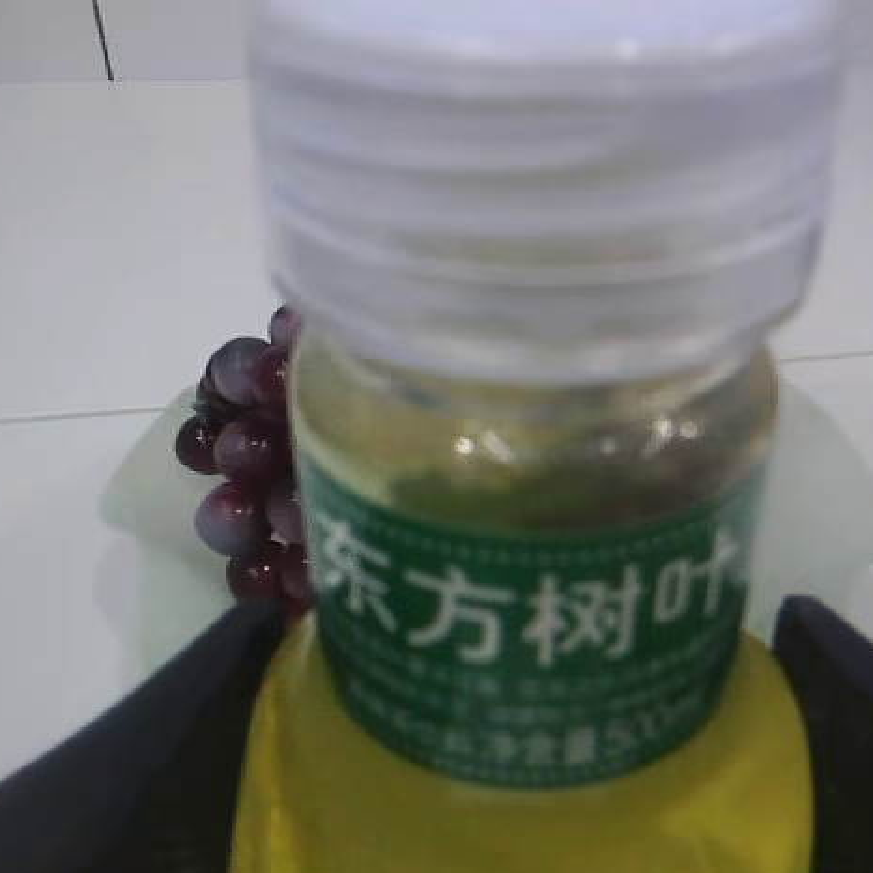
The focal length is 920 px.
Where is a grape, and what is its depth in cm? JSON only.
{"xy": [230, 518], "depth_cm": 23.3}
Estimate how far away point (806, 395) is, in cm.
41.6
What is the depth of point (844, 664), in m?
0.10
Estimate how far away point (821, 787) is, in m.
0.10
